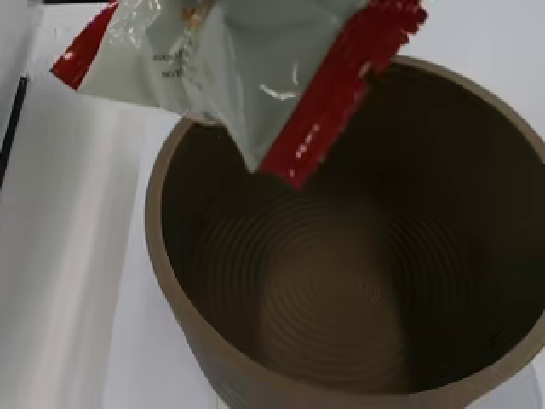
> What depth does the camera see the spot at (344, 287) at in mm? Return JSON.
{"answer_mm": 286}
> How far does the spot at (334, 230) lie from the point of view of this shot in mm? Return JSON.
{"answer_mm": 299}
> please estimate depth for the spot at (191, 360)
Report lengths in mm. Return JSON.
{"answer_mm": 271}
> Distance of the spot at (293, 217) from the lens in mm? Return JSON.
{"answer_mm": 294}
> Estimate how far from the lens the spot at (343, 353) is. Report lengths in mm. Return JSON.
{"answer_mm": 266}
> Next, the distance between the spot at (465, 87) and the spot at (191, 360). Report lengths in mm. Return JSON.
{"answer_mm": 192}
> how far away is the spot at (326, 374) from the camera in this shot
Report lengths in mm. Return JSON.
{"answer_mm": 260}
